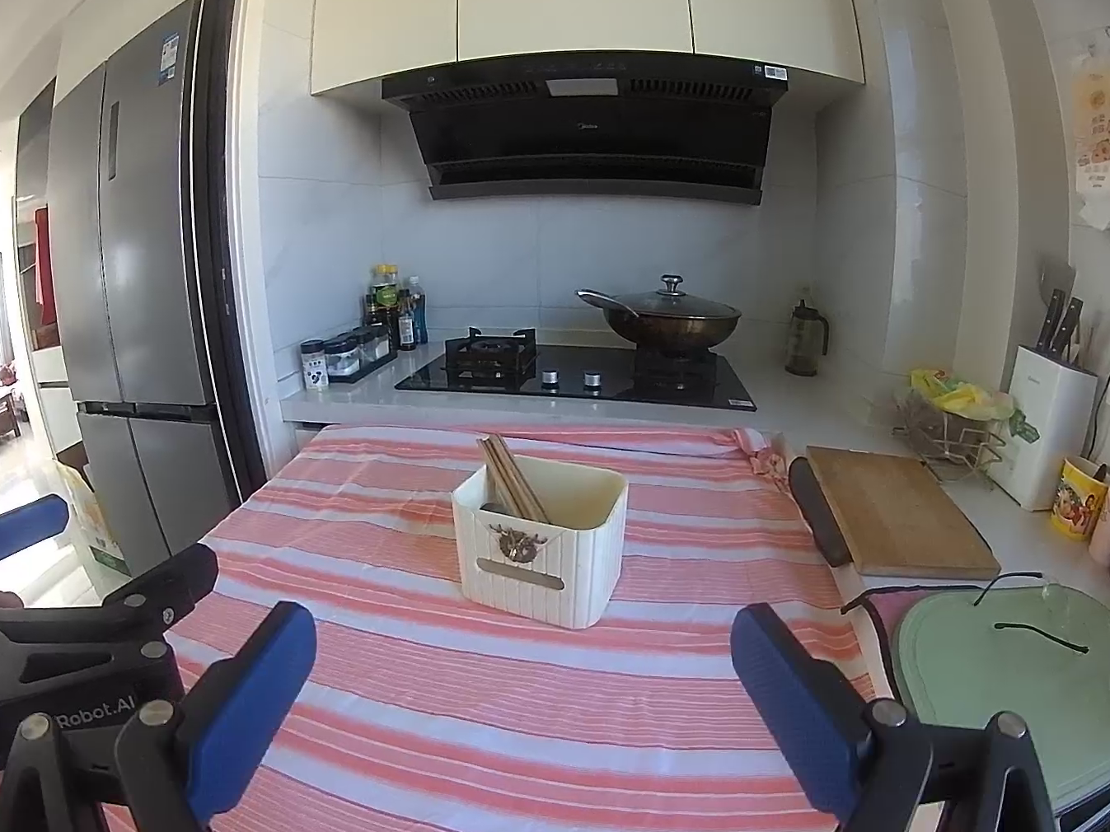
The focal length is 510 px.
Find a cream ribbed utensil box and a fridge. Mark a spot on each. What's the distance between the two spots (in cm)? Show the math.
Cream ribbed utensil box: at (543, 553), depth ≈ 46.8 cm
Fridge: at (135, 297), depth ≈ 95.7 cm
Gap in the image plane ≈ 110.4 cm
Depth gap = 95.7 - 46.8 = 48.9 cm
Straight-line distance = √(gap in the image plane² + depth gap²) = √(110.4² + 48.9²) = 120.7 cm
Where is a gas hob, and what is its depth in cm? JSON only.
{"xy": [580, 376], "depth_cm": 109.7}
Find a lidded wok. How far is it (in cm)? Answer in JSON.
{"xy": [675, 322], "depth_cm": 95.3}
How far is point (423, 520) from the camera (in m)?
0.686
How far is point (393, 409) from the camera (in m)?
0.961
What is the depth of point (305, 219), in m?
1.019
